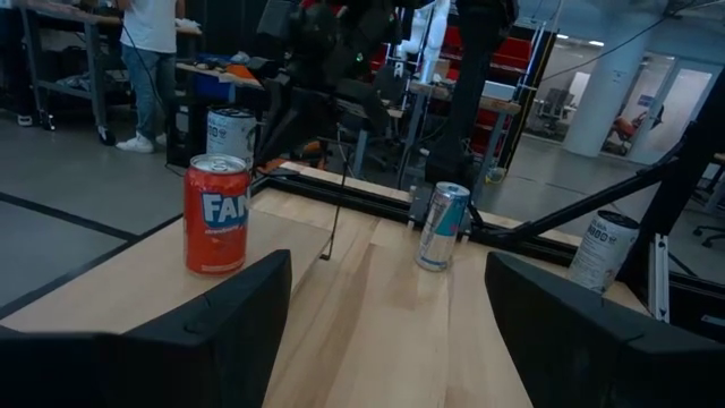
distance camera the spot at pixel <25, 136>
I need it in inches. Around 114.4in.
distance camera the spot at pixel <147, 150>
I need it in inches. Around 120.7in.
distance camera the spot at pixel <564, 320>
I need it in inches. Around 2.9in.
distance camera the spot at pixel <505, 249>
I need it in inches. Around 28.0in.
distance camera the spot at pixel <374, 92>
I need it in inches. Around 12.5in.
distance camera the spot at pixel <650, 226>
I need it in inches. Around 25.5in.
